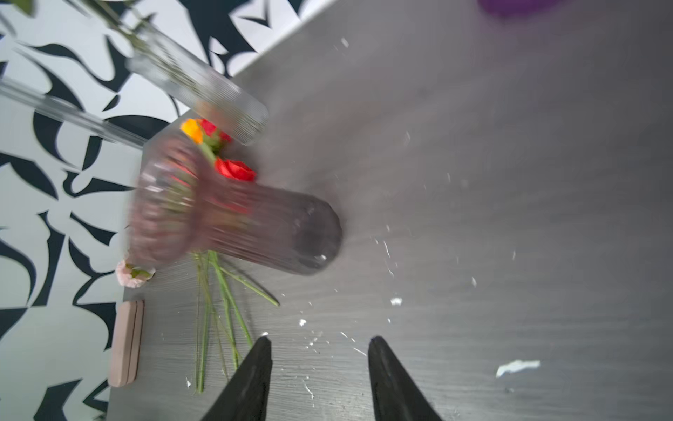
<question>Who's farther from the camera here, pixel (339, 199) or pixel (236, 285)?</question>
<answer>Between pixel (236, 285) and pixel (339, 199), the one that lies farther from the camera is pixel (236, 285).</answer>
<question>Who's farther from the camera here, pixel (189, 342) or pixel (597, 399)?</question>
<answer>Between pixel (597, 399) and pixel (189, 342), the one that lies farther from the camera is pixel (189, 342).</answer>
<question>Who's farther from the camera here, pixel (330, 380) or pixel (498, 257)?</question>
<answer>Between pixel (498, 257) and pixel (330, 380), the one that lies farther from the camera is pixel (330, 380).</answer>
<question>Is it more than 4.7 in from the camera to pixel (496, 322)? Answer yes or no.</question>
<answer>yes</answer>
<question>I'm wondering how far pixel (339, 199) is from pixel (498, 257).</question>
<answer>Going straight from pixel (498, 257) to pixel (339, 199) covers 7.3 in.</answer>
